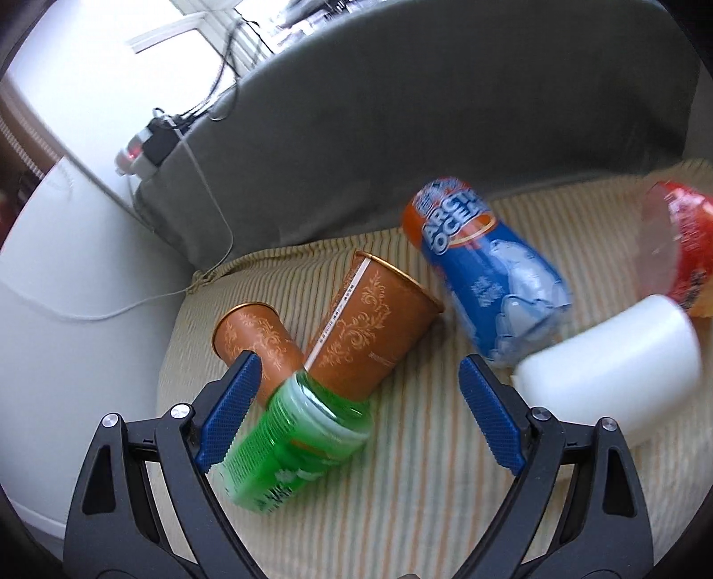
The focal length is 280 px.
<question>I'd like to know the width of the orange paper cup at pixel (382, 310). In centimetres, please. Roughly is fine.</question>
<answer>6 cm.</answer>
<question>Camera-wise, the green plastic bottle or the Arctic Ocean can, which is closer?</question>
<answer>The Arctic Ocean can.</answer>
